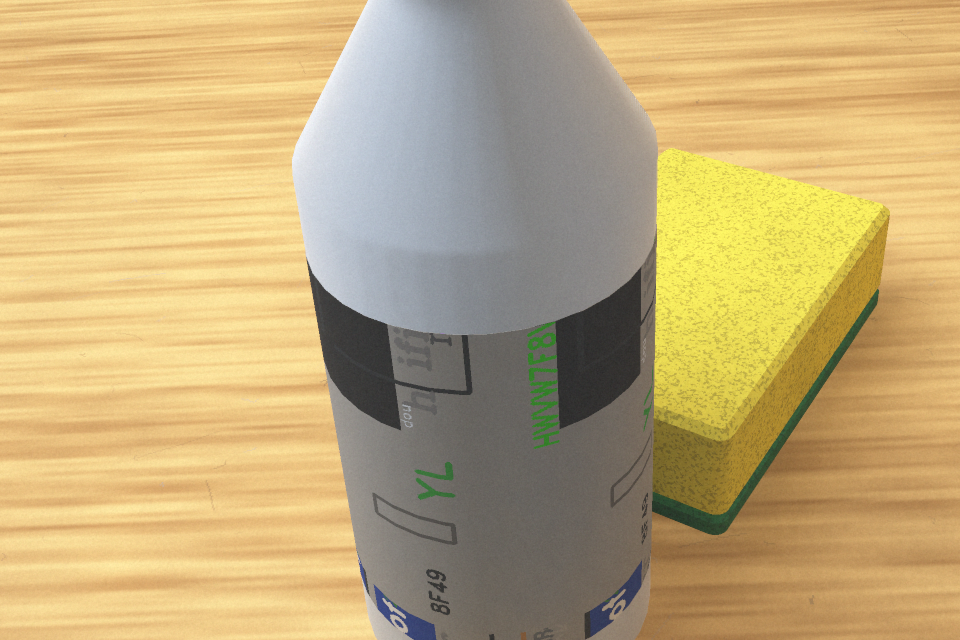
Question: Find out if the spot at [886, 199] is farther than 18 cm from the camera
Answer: yes

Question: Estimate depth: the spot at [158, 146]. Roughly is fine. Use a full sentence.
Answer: The photo places the spot at [158, 146] at a depth of 50 cm.

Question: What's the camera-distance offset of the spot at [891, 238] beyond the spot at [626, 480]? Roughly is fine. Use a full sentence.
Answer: The spot at [891, 238] sits deeper in the scene than the spot at [626, 480], by 15 cm.

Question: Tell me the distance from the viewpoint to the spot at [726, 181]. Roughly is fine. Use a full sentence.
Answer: The depth of the spot at [726, 181] is 40 cm.

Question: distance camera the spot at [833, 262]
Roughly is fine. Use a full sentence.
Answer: From where the picture was taken, the spot at [833, 262] is about 36 cm away.

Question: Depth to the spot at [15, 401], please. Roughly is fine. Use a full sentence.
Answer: Measured from the camera, the spot at [15, 401] is 39 cm away.

